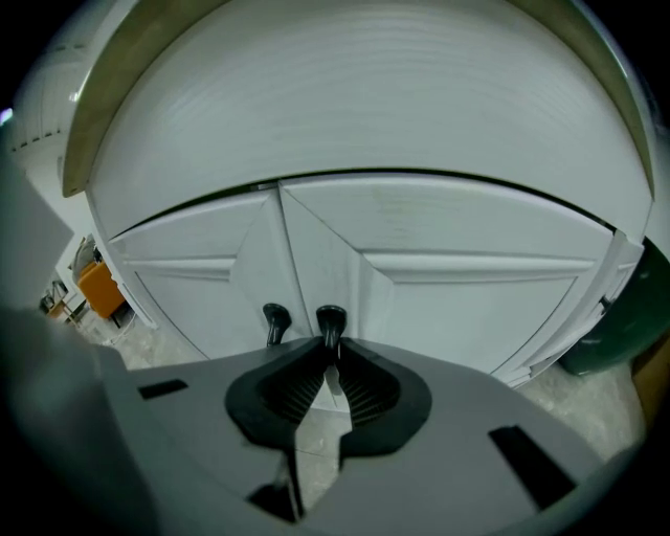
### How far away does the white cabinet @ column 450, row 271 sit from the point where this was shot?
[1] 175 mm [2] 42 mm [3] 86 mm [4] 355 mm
3

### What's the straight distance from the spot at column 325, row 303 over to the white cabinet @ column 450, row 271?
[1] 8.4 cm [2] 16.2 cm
1

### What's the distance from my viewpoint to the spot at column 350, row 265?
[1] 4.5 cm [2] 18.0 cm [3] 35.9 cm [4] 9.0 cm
4

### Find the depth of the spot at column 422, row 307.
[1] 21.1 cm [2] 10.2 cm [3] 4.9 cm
2

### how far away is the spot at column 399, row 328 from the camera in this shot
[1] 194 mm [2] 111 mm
2

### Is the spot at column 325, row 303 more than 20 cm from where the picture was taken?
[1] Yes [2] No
2

